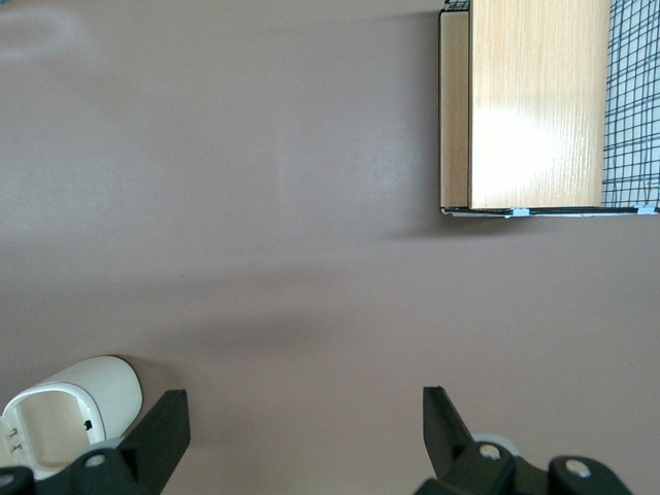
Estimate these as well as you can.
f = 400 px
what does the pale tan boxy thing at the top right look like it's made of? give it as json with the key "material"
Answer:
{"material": "wood"}
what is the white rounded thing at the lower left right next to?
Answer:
it's right next to the left black gripper finger.
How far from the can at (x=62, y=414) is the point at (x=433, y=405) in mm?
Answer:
613 mm
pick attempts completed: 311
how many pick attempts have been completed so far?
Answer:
311 pick attempts have been completed so far.
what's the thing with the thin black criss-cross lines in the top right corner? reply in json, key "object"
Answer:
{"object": "wire mesh"}
